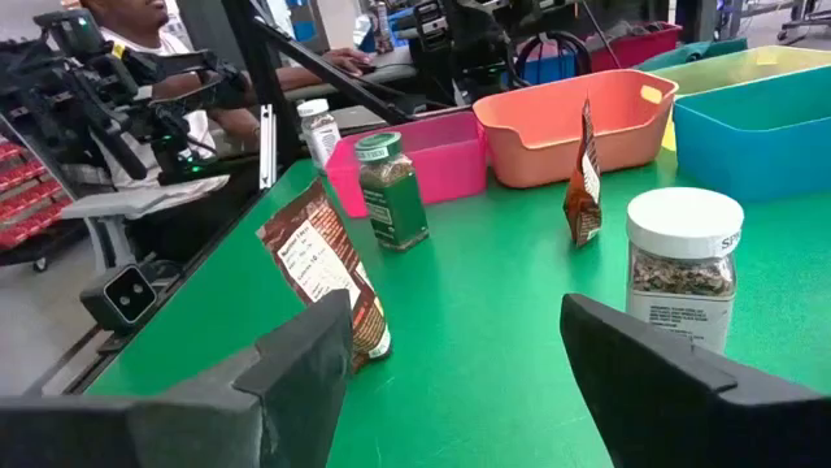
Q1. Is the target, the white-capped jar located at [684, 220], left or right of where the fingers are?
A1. In the photo, the white-capped jar located at [684, 220] is found to the right of the gripper.

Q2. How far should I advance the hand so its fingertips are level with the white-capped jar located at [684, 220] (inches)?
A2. Projected onto the approach axis, the distance from the fingertips to the white-capped jar located at [684, 220] comes to 3.0 in.

